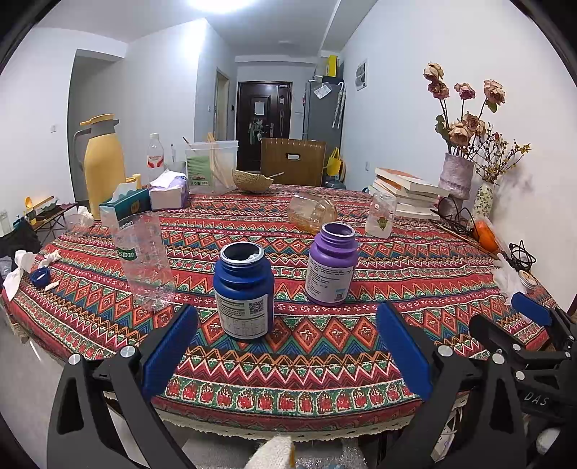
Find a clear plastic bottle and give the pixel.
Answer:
(142, 260)

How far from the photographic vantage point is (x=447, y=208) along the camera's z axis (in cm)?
64.3

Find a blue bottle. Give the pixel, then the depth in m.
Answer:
(243, 290), 0.195 m

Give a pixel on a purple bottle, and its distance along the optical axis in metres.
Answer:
[332,263], 0.252 metres

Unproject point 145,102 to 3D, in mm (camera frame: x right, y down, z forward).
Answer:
(-1912, -1894, 2126)

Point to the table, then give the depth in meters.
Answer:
(289, 375), 0.191 meters

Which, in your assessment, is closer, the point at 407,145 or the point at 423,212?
the point at 423,212

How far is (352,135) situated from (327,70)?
4.568 feet

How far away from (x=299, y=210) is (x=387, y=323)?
0.371 meters

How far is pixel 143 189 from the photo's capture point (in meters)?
0.523

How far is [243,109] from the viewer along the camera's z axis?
13.773ft

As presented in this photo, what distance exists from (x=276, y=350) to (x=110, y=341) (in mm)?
205

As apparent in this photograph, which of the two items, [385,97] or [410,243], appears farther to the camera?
[385,97]

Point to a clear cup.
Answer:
[381, 215]

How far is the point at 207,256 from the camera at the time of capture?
37.2cm

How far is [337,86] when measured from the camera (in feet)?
8.344

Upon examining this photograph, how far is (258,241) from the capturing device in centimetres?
43.2

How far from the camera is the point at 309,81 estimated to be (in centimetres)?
255.9

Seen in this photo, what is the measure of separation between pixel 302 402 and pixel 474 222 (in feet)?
2.369

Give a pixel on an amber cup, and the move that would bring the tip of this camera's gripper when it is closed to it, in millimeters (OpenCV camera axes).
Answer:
(313, 213), offset (55, -92, 309)

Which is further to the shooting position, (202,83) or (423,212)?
(202,83)

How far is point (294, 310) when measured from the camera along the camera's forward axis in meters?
0.276

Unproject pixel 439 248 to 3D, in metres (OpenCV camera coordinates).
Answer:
(0.377, 0.015, 0.453)
